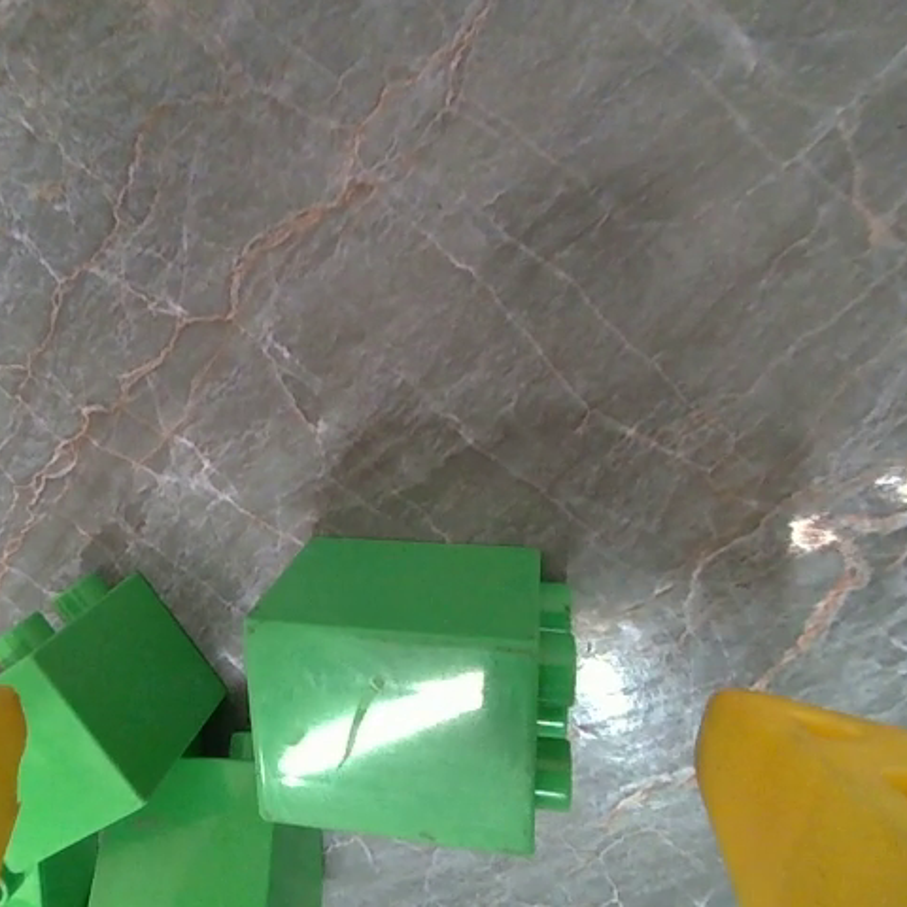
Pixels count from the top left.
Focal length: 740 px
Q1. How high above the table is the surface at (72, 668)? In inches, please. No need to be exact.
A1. ~1 inch

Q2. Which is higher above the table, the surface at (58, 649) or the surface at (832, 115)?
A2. the surface at (58, 649)

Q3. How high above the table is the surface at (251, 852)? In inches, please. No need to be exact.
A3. ~1 inch

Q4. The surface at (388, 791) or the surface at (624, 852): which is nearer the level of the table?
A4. the surface at (624, 852)

